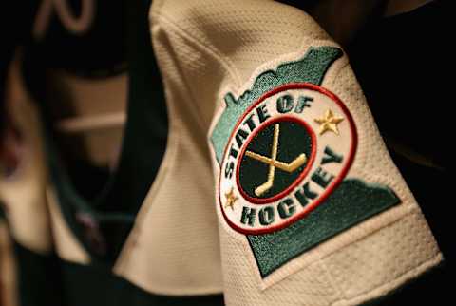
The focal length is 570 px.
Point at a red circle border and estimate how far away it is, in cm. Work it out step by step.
Position in the image: (329, 189)
Endpoints: (258, 233), (329, 90)
Apparent size = √((329 - 258)² + (233 - 90)²) = 160 px
Real size ≈ 7.3 cm
Depth = focal length · real size / apparent size = 570 · 7.3 / 160 = 26.0 cm
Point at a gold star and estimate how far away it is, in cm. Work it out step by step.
Position in the image: (329, 123)
Endpoints: (315, 122), (343, 119)
Apparent size = √((343 - 315)² + (122 - 119)²) = 28 px
Real size ≈ 1.2 cm
Depth = focal length · real size / apparent size = 570 · 1.2 / 28 = 24.4 cm
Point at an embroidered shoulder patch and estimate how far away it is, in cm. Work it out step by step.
Position in the image: (291, 162)
Endpoints: (289, 64), (293, 256)
Apparent size = √((293 - 289)² + (256 - 64)²) = 192 px
Real size ≈ 8.8 cm
Depth = focal length · real size / apparent size = 570 · 8.8 / 192 = 26.1 cm
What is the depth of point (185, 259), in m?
0.374
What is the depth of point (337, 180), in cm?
24.5
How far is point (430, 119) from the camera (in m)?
0.298
